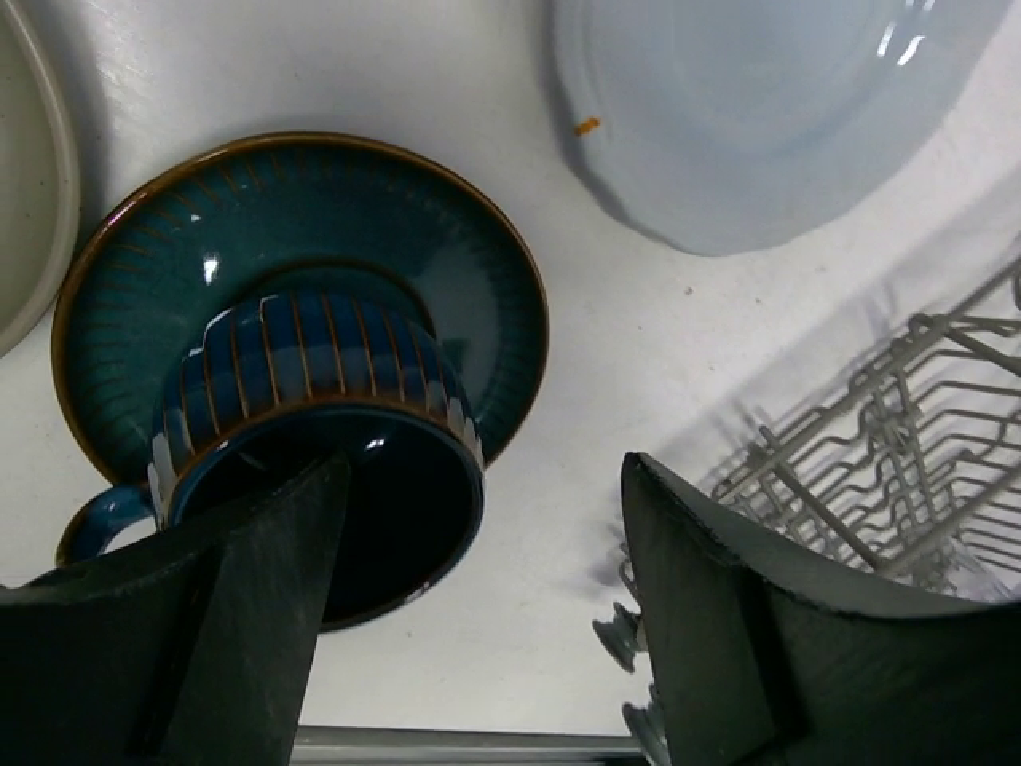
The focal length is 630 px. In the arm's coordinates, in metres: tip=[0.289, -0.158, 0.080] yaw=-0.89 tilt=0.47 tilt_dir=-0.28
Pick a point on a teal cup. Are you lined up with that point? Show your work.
Teal cup: pixel (307, 355)
Going straight down, the gripper lands at: (475, 446)
Offset right in the picture ≈ -0.034 m
Offset up in the picture ≈ 0.026 m
Picture right, in the arm's axes = (cos(yaw), sin(yaw)) = (cos(-0.89), sin(-0.89)) = (0.629, -0.777)
Picture up, in the arm's axes = (-sin(yaw), cos(yaw)) = (0.777, 0.629)
Move = offset right × picture right + offset up × picture up = -0.034 × (0.629, -0.777) + 0.026 × (0.777, 0.629) = (-0.001, 0.043) m
New position = tip + move = (0.289, -0.158) + (-0.001, 0.043) = (0.288, -0.115) m
Distance to move = √((-0.001)² + 0.043²) = 0.043 m
Lined up (within 0.02 m)? 0.043 ≥ 0.02, so no
